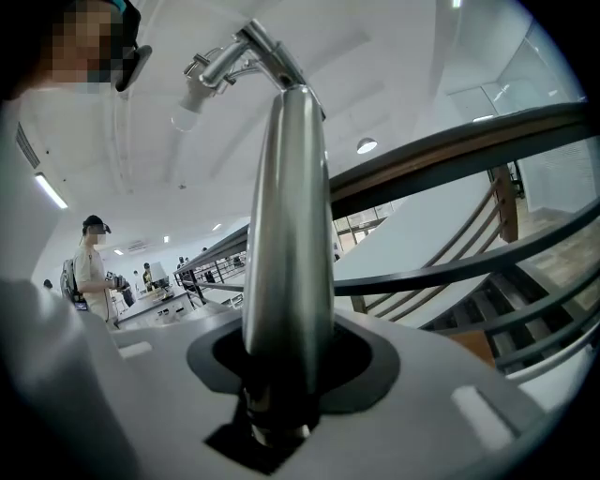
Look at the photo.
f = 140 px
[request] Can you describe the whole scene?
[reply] A tapered, silver metal object stands on a pale surface in the middle of a bright room with white walls and a white ceiling. Curved dark railings and stairs are on the right, while a person in a cap and light top stands in the background on the left. Another person's face, blurred out, is close to the camera at the top left.
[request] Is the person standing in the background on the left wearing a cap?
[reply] Yes, that person is wearing a dark cap.
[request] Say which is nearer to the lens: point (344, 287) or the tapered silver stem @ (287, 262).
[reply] tapered silver stem @ (287, 262)
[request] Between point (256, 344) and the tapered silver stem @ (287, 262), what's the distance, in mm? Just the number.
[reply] 47
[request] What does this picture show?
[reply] It shows a wide-angle indoor view with a shiny metal cylindrical object standing upright in the foreground, near a curved staircase railing and people wearing caps.
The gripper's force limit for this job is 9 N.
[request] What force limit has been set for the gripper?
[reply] The gripper's force limit is set to 9 N.
